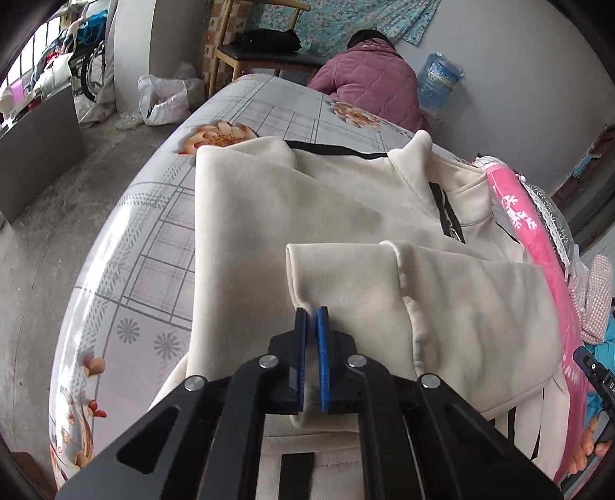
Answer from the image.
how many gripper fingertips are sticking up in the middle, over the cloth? there are two fingertips.
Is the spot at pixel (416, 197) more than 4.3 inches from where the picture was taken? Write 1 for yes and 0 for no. 1
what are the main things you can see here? cream garment, patterned table cover, chair, person, water bottle, plastic bag
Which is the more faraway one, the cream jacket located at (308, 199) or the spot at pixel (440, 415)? The cream jacket located at (308, 199).
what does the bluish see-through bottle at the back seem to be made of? clear plastic
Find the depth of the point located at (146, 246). 4.9 inches.
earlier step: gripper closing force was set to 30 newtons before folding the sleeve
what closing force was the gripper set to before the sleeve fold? 30 newtons
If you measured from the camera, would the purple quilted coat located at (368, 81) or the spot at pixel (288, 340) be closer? The spot at pixel (288, 340).
